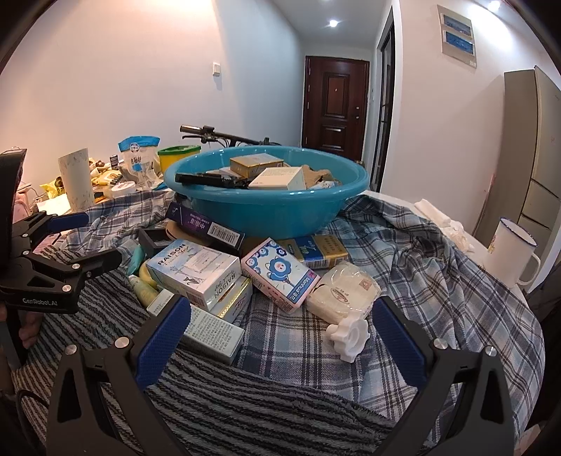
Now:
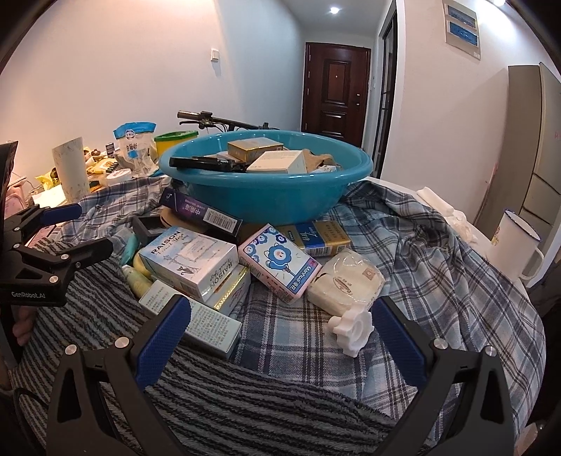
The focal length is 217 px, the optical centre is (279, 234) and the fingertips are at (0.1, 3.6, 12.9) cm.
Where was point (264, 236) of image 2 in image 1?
[265, 249]
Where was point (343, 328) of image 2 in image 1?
[340, 334]
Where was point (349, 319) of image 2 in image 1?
[345, 326]
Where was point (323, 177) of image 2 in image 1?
[322, 193]
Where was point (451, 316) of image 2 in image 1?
[446, 323]
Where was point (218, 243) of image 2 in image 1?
[222, 256]
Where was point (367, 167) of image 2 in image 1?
[364, 182]
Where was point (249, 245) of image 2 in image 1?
[251, 258]
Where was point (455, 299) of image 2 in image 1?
[450, 306]
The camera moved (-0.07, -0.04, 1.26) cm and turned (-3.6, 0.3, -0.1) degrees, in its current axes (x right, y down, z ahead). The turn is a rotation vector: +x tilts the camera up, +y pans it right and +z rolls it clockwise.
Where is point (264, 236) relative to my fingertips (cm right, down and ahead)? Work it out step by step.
Match in image 1: (265, 249)
Lens distortion: small
Corrected for the turn = (265, 249) rotated by (3.6, -0.3, 0.1) degrees = (264, 235)
Shift in y = 235 − 236 = -1 px, too small to triangulate
Depth by eye ≈ 21.4 cm
Right of the camera = (x − centre x) × depth ÷ focal length = (264 − 279) × 21.4 ÷ 217 = -1.5 cm
Down from the camera = (y − centre y) × depth ÷ focal length = (236 − 234) × 21.4 ÷ 217 = 0.2 cm
From the fingertips = (right, down, depth) − fingertips = (-1.5, 0.2, 21.4) − (0.1, 3.6, 12.9) = (-1.6, -3.4, 8.5) cm
Would the fingertips close on that exact spot? no
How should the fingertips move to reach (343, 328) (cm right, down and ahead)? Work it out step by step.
Match in image 1: (340, 334)
Lens distortion: too large to triangulate
Depth by eye ≈ 14.6 cm
Right of the camera ≈ 4.8 cm
Down from the camera ≈ 7.0 cm
From the fingertips = (right, down, depth) − fingertips = (4.8, 7.0, 14.6) − (0.1, 3.6, 12.9) = (4.7, 3.4, 1.7) cm
Would the fingertips close on that exact spot? no
